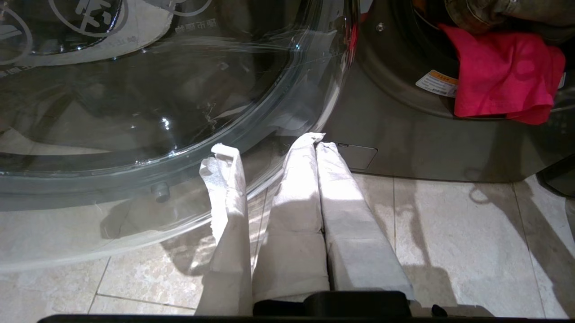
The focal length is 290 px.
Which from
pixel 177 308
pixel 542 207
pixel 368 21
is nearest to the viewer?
pixel 368 21

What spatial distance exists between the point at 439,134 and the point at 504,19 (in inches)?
9.01

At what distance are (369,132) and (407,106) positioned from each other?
0.347 feet

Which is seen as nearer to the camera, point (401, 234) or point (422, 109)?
point (422, 109)

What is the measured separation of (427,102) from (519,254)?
0.507 m

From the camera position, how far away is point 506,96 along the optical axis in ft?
1.550

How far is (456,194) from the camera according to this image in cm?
79.2

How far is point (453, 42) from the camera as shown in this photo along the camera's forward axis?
492mm

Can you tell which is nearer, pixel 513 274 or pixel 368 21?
pixel 368 21

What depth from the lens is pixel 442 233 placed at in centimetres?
73.9

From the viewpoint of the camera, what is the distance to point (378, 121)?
0.585 meters

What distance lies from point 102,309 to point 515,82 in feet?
3.077

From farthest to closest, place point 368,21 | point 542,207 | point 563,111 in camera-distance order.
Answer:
point 542,207 → point 563,111 → point 368,21

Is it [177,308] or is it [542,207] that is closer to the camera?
[177,308]

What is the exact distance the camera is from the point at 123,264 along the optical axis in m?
0.702

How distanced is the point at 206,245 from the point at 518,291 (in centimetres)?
76.3

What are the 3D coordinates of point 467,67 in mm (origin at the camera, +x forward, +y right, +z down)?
(468, 297, -163)

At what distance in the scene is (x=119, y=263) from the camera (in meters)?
0.702

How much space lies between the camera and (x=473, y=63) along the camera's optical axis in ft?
1.530

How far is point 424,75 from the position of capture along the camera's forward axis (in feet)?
1.657

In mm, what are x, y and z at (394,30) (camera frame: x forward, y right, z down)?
(433, 163, -208)

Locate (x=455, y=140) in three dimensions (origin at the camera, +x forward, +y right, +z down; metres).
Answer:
(0.619, 0.366, -0.058)

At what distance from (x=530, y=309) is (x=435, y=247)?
23.9cm
